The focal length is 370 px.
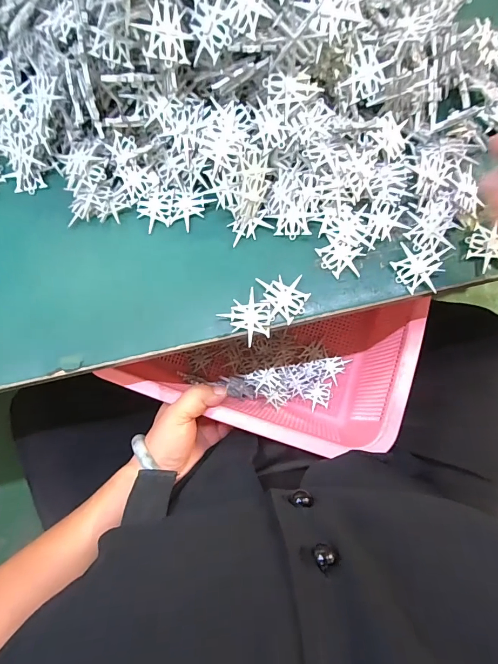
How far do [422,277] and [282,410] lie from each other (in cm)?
18.6

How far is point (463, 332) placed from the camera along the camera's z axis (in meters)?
0.47

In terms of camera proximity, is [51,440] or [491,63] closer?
[491,63]

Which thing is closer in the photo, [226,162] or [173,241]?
[226,162]

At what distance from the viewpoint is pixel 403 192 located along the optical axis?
0.870ft

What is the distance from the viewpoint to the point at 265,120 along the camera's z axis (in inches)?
9.94

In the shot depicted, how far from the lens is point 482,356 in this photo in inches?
18.16

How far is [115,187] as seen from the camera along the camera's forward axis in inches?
11.32

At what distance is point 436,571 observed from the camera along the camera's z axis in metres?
0.15

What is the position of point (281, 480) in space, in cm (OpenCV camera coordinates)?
(2.4, 11.1, 27.3)

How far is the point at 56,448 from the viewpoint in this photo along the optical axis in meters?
0.46

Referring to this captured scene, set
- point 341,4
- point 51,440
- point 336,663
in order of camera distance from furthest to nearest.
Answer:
point 51,440
point 341,4
point 336,663

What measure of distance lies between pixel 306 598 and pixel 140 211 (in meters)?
0.27

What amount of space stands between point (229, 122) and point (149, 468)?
270mm

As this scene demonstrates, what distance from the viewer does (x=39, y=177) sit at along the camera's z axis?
299mm

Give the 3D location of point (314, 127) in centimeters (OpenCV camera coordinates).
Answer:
(4.5, -14.2, 25.3)

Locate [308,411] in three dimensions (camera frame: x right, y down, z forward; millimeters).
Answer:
(63, 84, 384)

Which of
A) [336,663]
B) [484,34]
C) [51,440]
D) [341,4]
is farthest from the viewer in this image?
[51,440]

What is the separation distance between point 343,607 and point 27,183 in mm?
351

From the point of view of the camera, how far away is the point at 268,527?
6.94 inches

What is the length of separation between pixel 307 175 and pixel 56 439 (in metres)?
0.43

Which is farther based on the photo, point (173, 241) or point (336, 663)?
point (173, 241)

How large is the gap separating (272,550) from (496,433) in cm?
39.2
